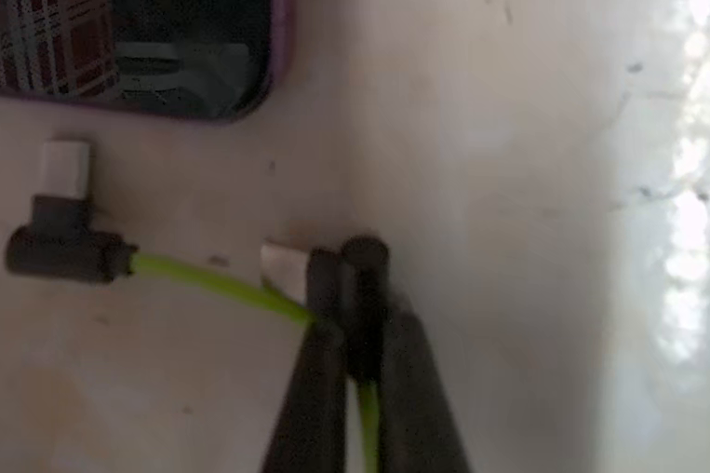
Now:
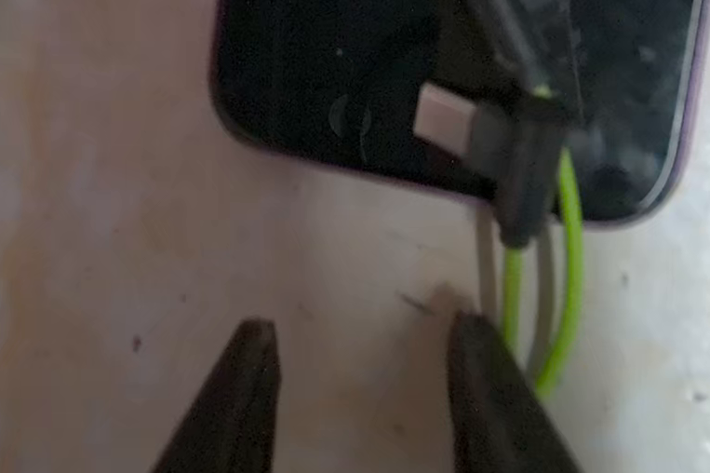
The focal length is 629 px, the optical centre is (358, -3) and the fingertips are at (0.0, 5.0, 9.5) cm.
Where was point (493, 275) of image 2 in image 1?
[159, 176]
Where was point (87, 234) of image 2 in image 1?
out of view
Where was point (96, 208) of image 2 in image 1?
out of view
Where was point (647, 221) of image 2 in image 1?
[272, 111]
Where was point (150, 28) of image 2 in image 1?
out of view
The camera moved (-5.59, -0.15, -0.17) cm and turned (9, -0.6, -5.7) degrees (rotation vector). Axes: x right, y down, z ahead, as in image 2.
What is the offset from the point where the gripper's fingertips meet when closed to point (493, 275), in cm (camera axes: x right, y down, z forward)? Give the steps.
Match in image 1: (159, 176)
Lens distortion: small
With the camera's turn undone = (159, 176) rotated by (-9, 0.6, 5.7) degrees = (132, 266)
Parallax in x = 132 - 493 = -361 px
Pixels from centre = 132 - 358 = -226 px
Depth = (focal length * move right - pixels from centre * move ahead) / parallax = (629 * (-5.59) - (-226) * (-0.17)) / (-361) = (-3516.11 - 38.42) / (-361) = -3554.53 / (-361) = 9.8 cm
Right of the camera ≈ 2.1 cm
Down from the camera ≈ 4.1 cm
Offset = (right, down, depth) - fingertips = (2.1, 4.1, 9.8) - (0.0, 5.0, 9.5) = (2.1, -0.9, 0.3) cm
Would closing now pinch that exact spot? maybe
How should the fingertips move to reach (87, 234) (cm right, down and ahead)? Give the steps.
Match in image 1: out of view, so can't triangulate
Estimated depth ≈ 11.3 cm
Right of the camera ≈ -4.9 cm
Down from the camera ≈ 4.0 cm
Offset = (right, down, depth) - fingertips = (-4.9, 4.0, 11.3) - (0.0, 5.0, 9.5) = (-4.9, -1.0, 1.8) cm
Would closing now pinch that exact spot? no
